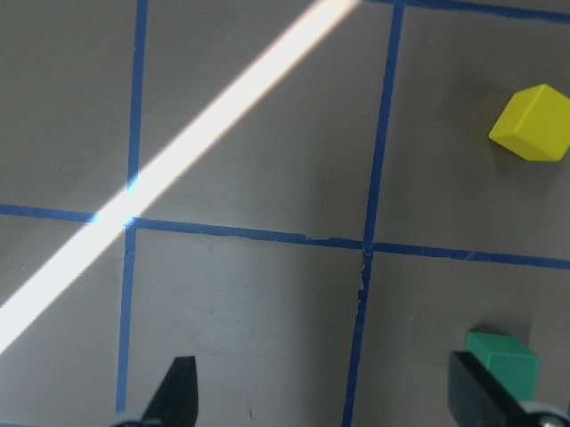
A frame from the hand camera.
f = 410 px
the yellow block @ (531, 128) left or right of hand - right
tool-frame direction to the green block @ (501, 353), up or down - down
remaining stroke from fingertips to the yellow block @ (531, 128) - 0.212 meters
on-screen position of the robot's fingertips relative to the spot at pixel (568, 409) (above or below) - above
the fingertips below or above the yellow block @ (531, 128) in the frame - below
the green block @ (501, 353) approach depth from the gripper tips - 0.215 meters
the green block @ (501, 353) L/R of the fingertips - right
